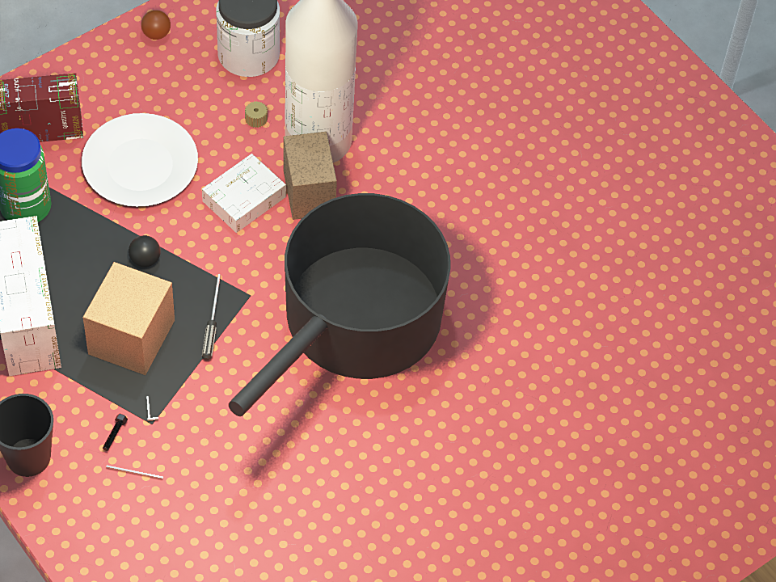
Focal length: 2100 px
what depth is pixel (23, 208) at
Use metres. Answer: 2.62
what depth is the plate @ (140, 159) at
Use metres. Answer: 2.72
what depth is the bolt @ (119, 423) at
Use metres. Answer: 2.50
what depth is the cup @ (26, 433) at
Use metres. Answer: 2.49
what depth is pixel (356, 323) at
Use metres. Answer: 2.60
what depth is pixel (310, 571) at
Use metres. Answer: 2.42
